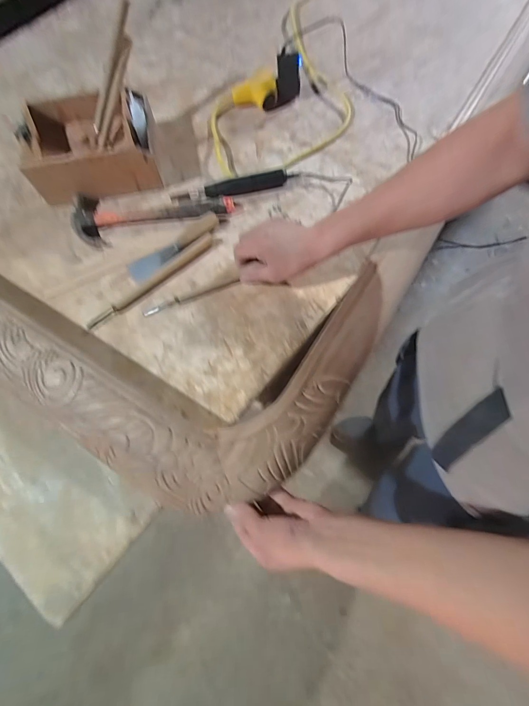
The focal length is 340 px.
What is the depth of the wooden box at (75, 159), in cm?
58.8
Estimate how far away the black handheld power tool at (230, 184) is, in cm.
58.8
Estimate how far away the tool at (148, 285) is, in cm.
52.9
